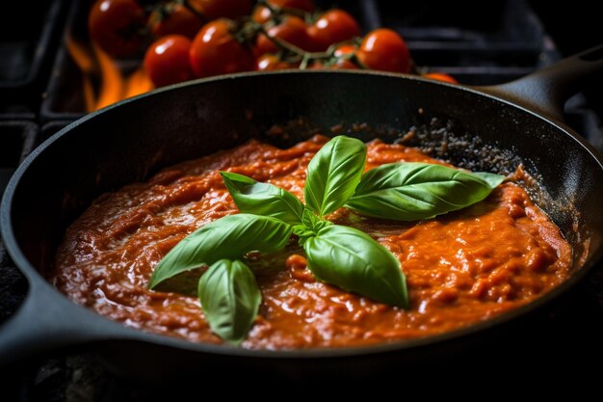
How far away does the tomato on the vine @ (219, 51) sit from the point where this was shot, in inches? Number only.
25.4
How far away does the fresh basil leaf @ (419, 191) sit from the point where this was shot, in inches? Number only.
19.0
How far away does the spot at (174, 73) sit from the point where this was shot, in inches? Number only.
26.1
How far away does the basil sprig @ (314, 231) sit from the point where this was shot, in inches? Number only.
18.1
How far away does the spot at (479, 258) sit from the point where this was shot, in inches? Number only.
18.0
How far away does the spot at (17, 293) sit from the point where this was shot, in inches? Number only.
18.4
